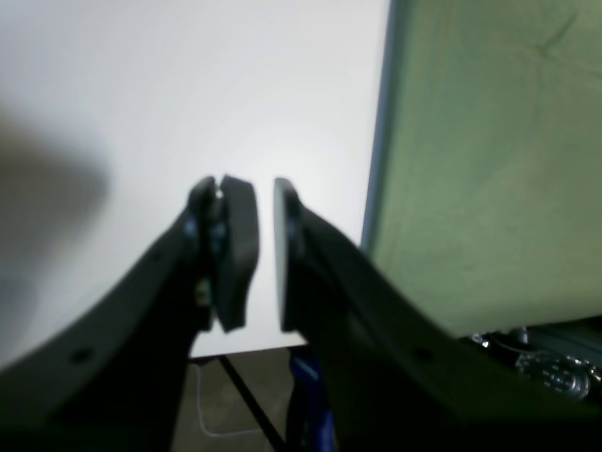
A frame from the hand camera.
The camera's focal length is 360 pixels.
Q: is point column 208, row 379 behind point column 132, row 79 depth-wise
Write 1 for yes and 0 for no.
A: 1
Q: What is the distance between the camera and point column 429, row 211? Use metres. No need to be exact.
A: Roughly 0.25 meters.
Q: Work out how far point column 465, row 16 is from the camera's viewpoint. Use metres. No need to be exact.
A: Roughly 0.25 meters.
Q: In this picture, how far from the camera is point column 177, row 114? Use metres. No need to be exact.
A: Roughly 0.17 meters.
